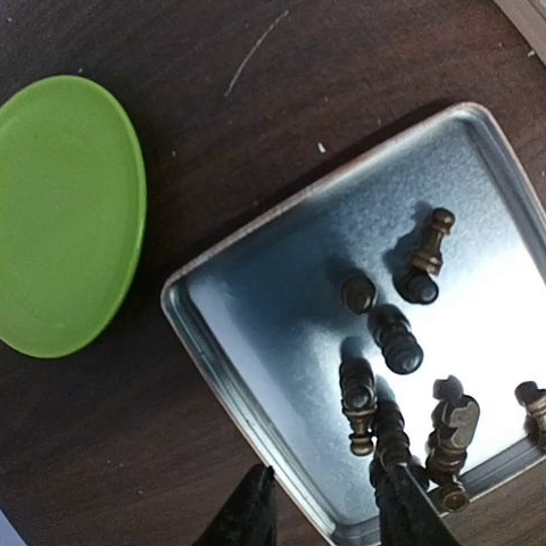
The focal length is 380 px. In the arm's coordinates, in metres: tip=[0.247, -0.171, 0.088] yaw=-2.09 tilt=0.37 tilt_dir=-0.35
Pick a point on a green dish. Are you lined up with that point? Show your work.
Green dish: pixel (52, 207)
Going straight down, the gripper lands at: (338, 403)
Offset right in the image ≈ -0.155 m
Offset up in the image ≈ 0.090 m
Image right, in the arm's axes = (cos(yaw), sin(yaw)) = (cos(-2.09), sin(-2.09)) = (-0.496, -0.868)
Image up, in the arm's axes = (-sin(yaw), cos(yaw)) = (0.868, -0.496)
Move = offset right × image right + offset up × image up = -0.155 × (-0.496, -0.868) + 0.090 × (0.868, -0.496) = (0.155, 0.090) m
New position = tip + move = (0.247, -0.171) + (0.155, 0.090) = (0.402, -0.081) m
Distance to move = √(0.155² + 0.090²) = 0.179 m
Lined up (within 0.02 m)? 0.179 ≥ 0.02, so no
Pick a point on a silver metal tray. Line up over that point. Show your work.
Silver metal tray: pixel (254, 307)
Going straight down, the gripper lands at: (338, 403)
Offset right in the image ≈ -0.039 m
Offset up in the image ≈ 0.038 m
Image right, in the arm's axes = (cos(yaw), sin(yaw)) = (cos(-2.09), sin(-2.09)) = (-0.496, -0.868)
Image up, in the arm's axes = (-sin(yaw), cos(yaw)) = (0.868, -0.496)
Move = offset right × image right + offset up × image up = -0.039 × (-0.496, -0.868) + 0.038 × (0.868, -0.496) = (0.052, 0.015) m
New position = tip + move = (0.247, -0.171) + (0.052, 0.015) = (0.299, -0.156) m
Distance to move = √(0.052² + 0.015²) = 0.054 m
Lined up to begin with (within 0.02 m)? 0.054 ≥ 0.02, so no
